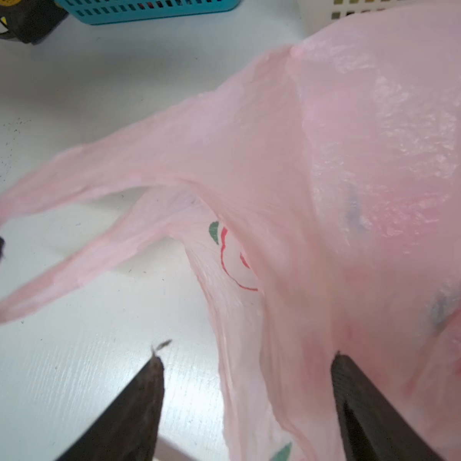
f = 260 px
Which direction, left or right, aligns the end effector with the blue basket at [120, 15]?
[A] right
[B] left

B

Tell me the along-axis distance from the gripper's tips to the blue basket.
[A] 57.0 cm
[B] 28.7 cm

B

How big a vertical shift, in the gripper's own frame, aims the gripper at the blue basket?
[A] down by 15.2 cm
[B] up by 15.2 cm

B

